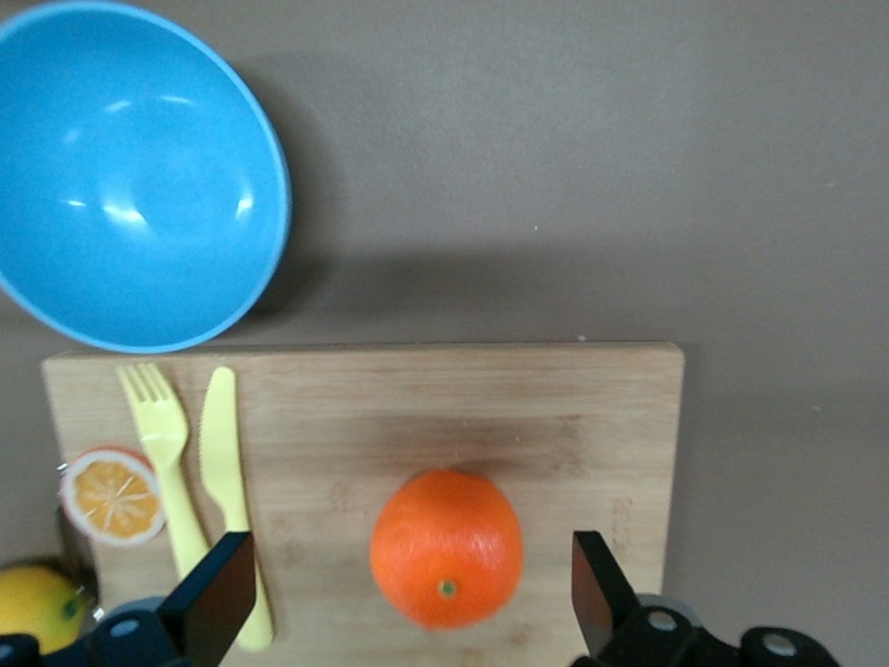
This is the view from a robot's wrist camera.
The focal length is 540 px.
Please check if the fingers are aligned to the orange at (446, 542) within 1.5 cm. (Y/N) N
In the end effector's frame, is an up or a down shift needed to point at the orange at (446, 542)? down
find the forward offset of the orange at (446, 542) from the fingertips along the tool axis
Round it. about 7 cm
